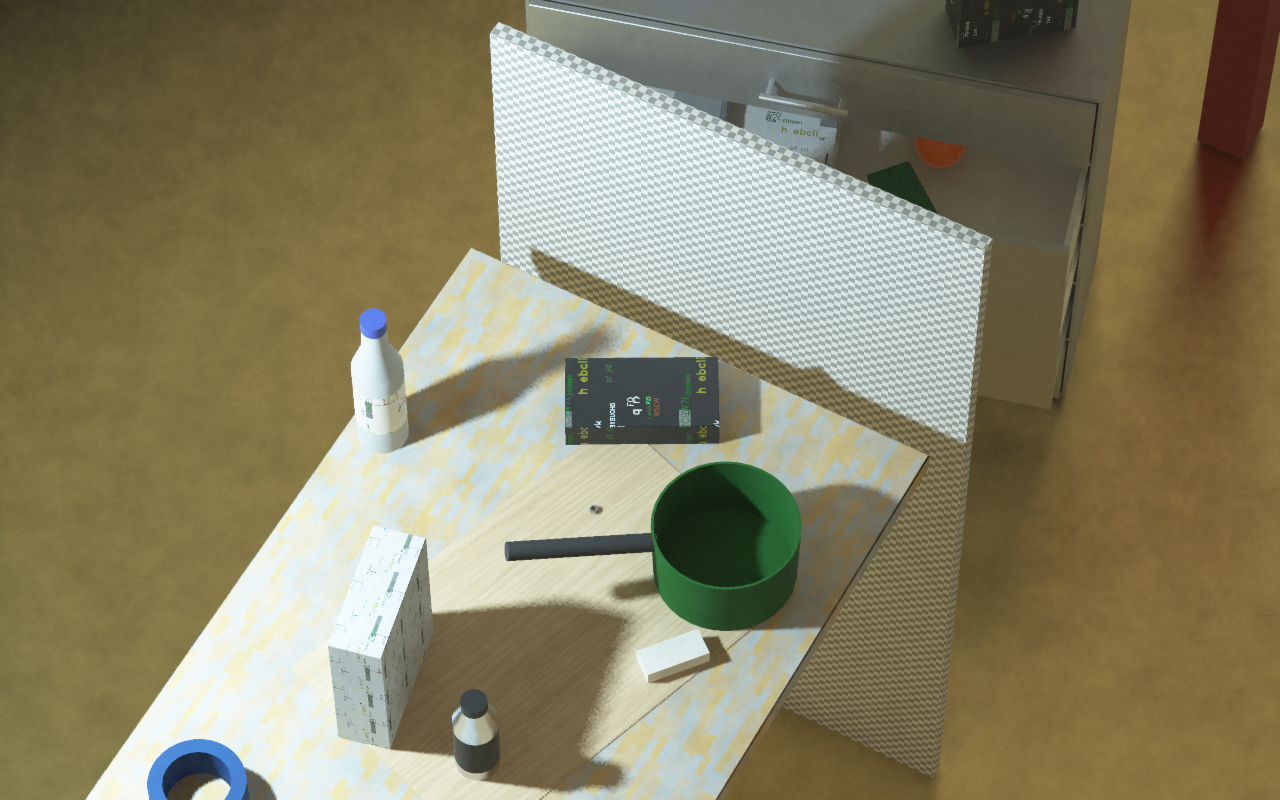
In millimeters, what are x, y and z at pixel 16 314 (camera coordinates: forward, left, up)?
(6676, 881, 121)

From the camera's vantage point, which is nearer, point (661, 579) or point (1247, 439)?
point (661, 579)

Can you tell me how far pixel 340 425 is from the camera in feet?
21.56

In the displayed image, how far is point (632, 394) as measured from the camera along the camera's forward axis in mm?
5482

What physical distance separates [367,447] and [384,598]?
1.249ft

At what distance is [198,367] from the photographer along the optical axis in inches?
260.81

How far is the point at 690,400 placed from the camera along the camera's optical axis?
5477 mm

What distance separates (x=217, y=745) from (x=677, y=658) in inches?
20.65

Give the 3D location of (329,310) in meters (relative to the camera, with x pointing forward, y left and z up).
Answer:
(6.677, 0.439, 0.126)

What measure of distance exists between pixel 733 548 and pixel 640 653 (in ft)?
0.60

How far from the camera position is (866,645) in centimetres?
607.5

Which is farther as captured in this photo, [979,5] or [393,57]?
[393,57]

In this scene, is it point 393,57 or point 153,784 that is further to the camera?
point 393,57

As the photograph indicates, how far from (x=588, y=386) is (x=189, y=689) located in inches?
23.19

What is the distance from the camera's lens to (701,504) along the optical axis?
542.0cm

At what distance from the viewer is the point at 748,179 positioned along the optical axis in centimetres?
538.3

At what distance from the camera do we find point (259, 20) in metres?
6.96
